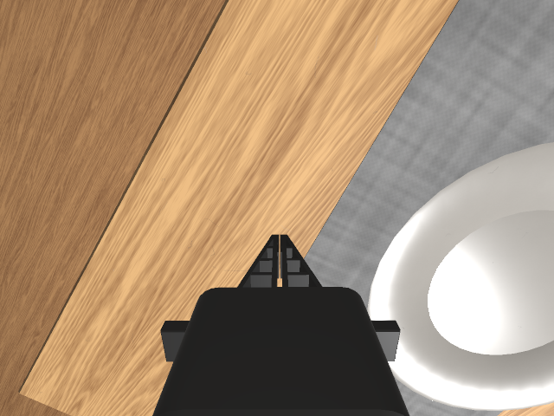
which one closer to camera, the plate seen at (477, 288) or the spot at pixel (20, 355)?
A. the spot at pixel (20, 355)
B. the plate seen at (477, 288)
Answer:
B. the plate seen at (477, 288)
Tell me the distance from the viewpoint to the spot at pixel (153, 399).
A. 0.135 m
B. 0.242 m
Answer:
B. 0.242 m
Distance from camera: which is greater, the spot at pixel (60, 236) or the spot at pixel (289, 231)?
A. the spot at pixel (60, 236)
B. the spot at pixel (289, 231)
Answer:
A. the spot at pixel (60, 236)
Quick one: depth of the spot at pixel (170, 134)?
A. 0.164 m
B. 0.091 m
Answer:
A. 0.164 m
